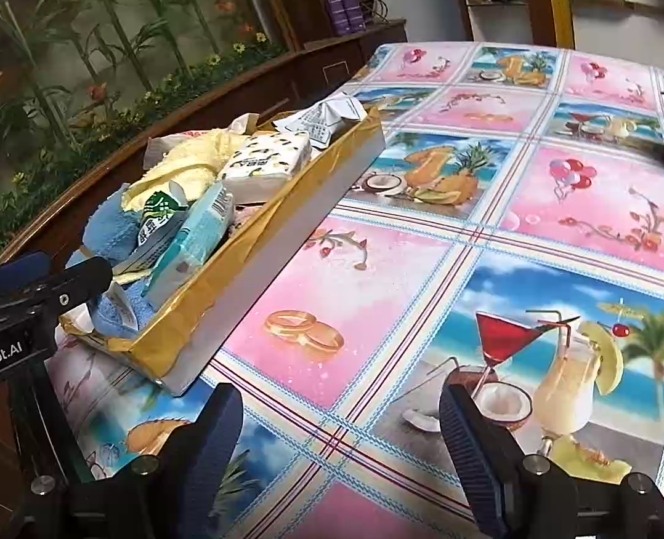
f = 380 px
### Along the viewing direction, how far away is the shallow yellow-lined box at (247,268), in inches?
8.5 inches

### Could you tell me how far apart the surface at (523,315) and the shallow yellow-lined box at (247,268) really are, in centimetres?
15.2 centimetres

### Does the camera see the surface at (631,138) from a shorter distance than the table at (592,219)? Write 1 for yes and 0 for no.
0

